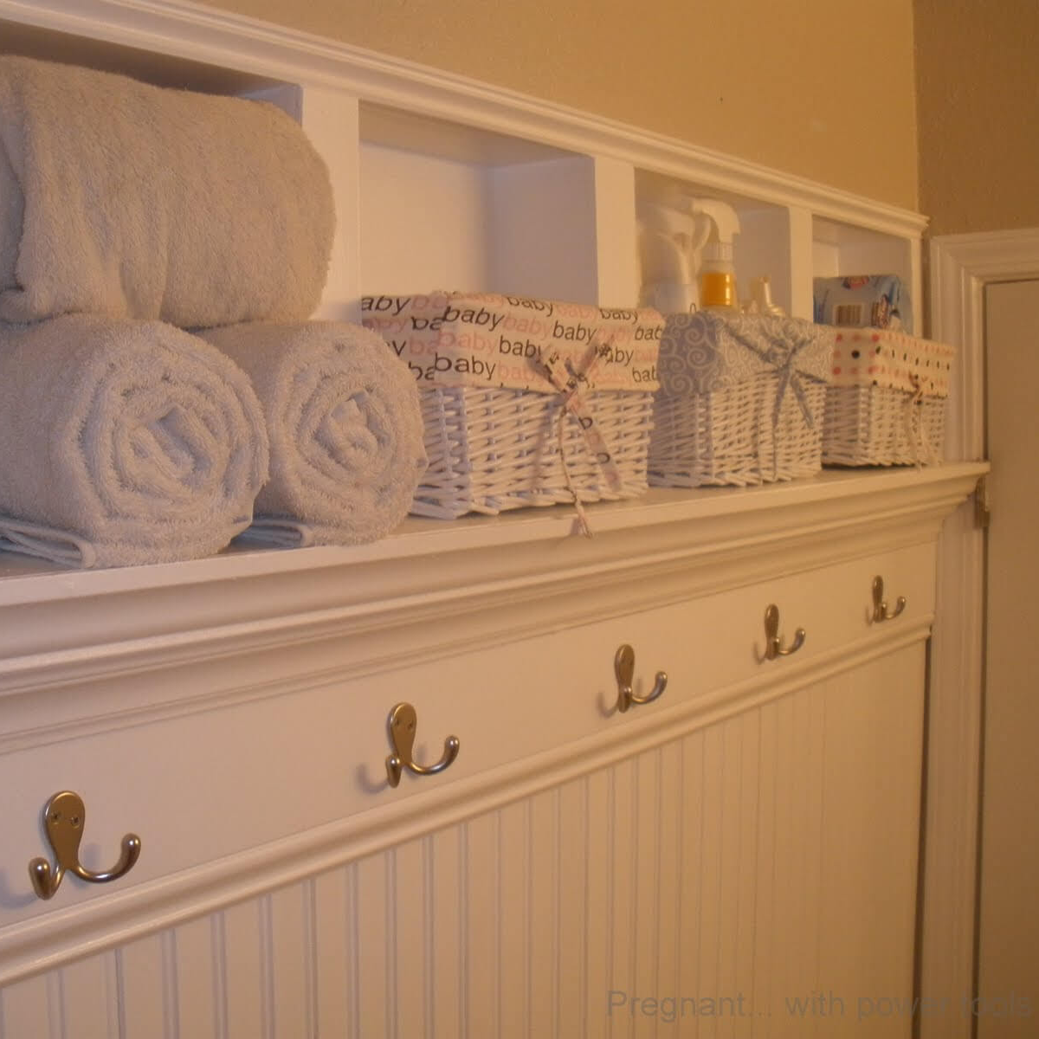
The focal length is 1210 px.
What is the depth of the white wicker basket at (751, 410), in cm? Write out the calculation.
Opposite edges: (653, 401), (825, 401)
Real size ≈ 16.1 cm
Apparent size = 825 - 653 = 172 px
Distance = focal length × real size / apparent size = 1210 × 16.1 / 172 = 113.3 cm
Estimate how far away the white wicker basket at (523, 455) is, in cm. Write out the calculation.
Opposite edges: (425, 451), (648, 458)
Real size ≈ 16.3 cm
Apparent size = √((648 - 425)² + (458 - 451)²) = 223 px
Distance = focal length × real size / apparent size = 1210 × 16.3 / 223 = 88.4 cm
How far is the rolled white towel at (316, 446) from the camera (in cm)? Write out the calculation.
Opposite edges: (199, 332), (394, 532)
Real size ≈ 15.5 cm
Apparent size = √((394 - 199)² + (532 - 332)²) = 279 px
Distance = focal length × real size / apparent size = 1210 × 15.5 / 279 = 67.2 cm
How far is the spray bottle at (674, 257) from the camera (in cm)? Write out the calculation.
Opposite edges: (674, 199), (679, 314)
Real size ≈ 12.1 cm
Apparent size = √((679 - 674)² + (314 - 199)²) = 115 px
Distance = focal length × real size / apparent size = 1210 × 12.1 / 115 = 127.3 cm
